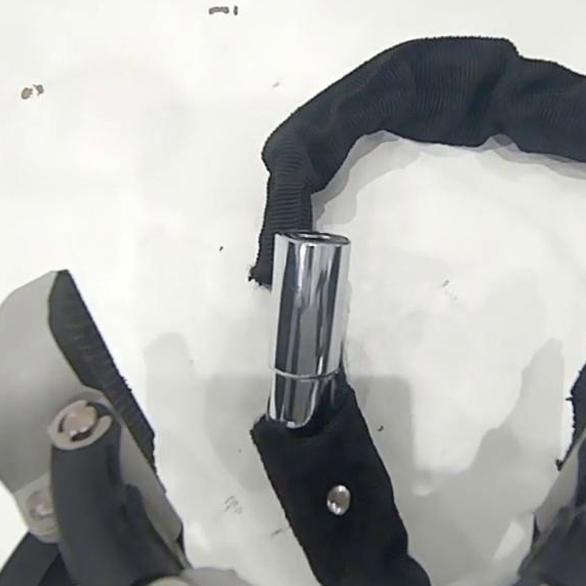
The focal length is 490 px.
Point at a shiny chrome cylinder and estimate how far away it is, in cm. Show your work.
Location: (308, 287)
Opposite edges: (303, 426), (312, 232)
Apparent size = sqrt((312 - 303)**2 + (426 - 232)**2) = 194 px
Real size ~ 4.8 cm
Distance from the camera = focal length * real size / apparent size = 490 * 4.8 / 194 = 12.1 cm
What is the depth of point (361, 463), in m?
0.127
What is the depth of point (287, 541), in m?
0.140
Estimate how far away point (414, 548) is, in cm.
13.7
